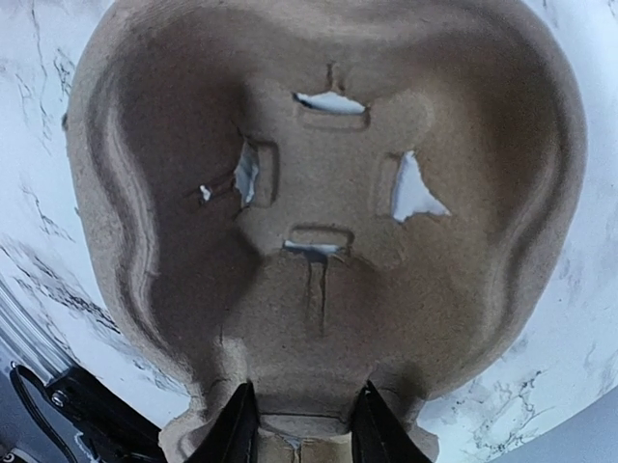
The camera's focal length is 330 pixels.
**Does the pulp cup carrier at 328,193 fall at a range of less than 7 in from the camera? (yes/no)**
Yes

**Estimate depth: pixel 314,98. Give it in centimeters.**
The depth is 8 cm.

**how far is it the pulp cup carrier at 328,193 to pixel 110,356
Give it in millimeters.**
Just about 137 mm.

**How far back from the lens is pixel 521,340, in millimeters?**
Looks like 125 mm.

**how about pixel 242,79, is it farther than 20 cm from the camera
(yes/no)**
No

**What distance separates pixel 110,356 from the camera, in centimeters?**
It's about 14 cm away.

